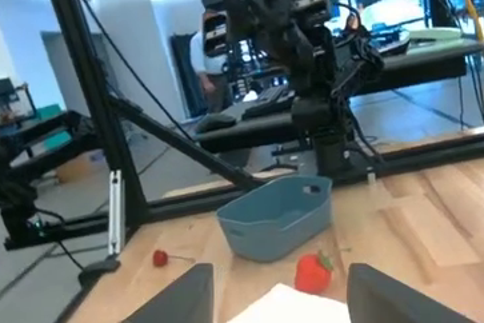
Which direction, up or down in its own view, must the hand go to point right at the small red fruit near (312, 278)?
down
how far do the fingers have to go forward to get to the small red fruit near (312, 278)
about 29.2 cm
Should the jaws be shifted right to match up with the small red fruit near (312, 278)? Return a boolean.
true
